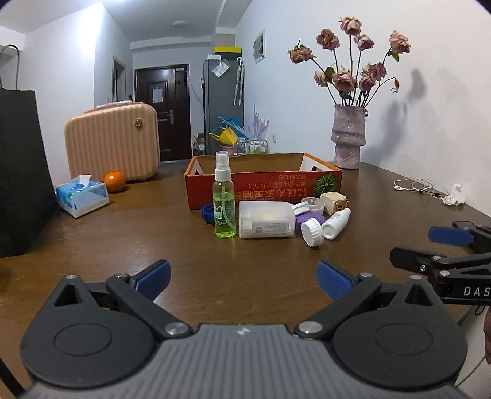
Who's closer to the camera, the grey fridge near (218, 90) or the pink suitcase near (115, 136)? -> the pink suitcase
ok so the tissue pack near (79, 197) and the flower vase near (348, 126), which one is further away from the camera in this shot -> the flower vase
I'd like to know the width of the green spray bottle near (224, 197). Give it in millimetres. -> 31 millimetres
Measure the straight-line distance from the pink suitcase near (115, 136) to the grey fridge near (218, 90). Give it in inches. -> 106.5 inches
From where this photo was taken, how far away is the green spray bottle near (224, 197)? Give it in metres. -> 0.322 metres
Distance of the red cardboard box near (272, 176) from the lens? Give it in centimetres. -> 43.8 centimetres
